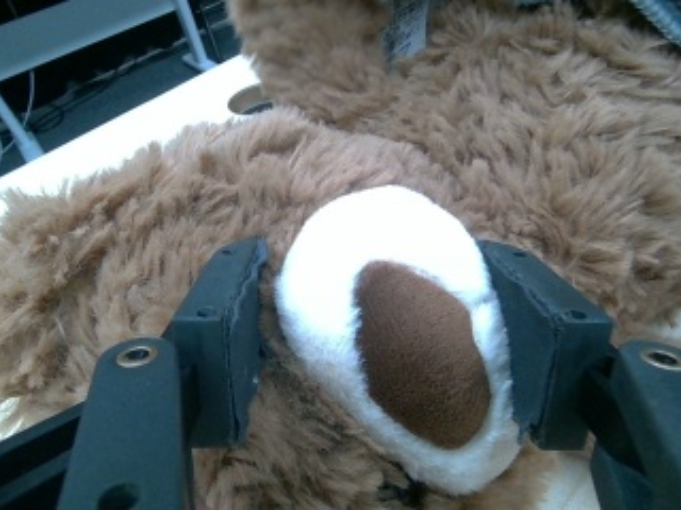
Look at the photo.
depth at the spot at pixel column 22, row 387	0.10 m.
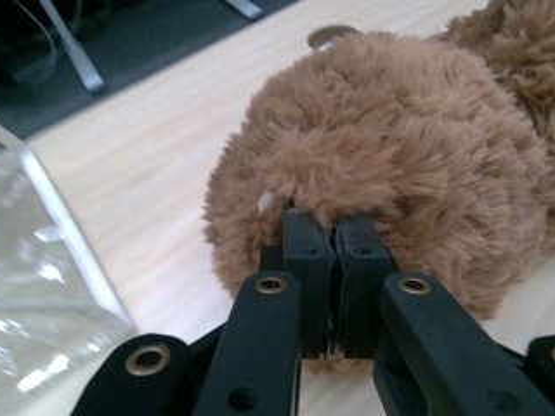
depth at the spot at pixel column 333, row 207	0.09 m.
